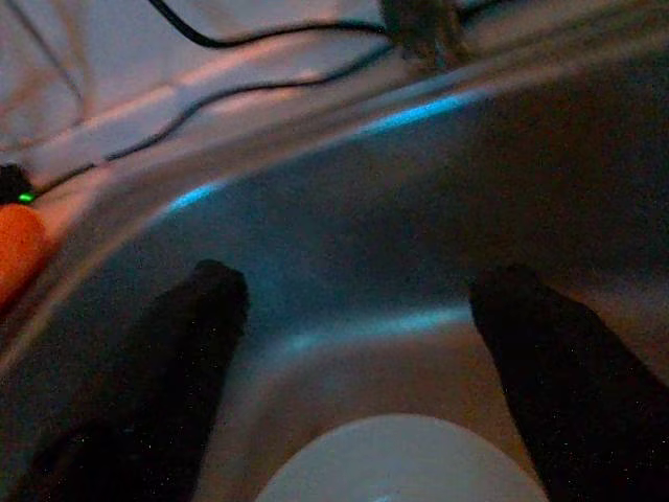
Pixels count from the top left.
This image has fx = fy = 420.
closer to camera (the surface at (567, 49) vs the surface at (342, 81)) = surface at (567, 49)
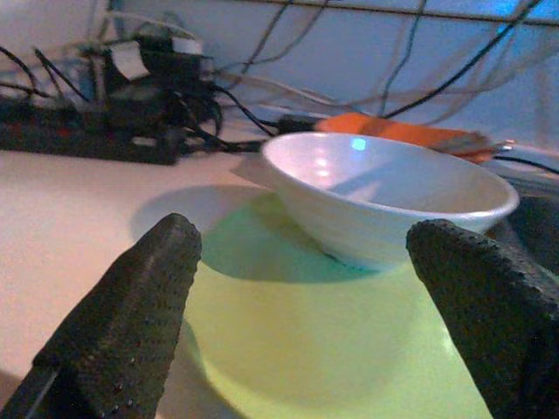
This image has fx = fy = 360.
closer to camera (the surface at (509, 274) vs the surface at (481, 92)) = surface at (509, 274)
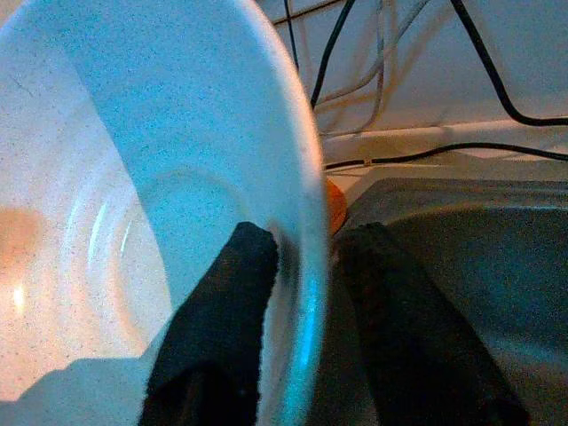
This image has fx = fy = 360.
closer to camera (the surface at (358, 185) vs the surface at (22, 210)) = surface at (22, 210)
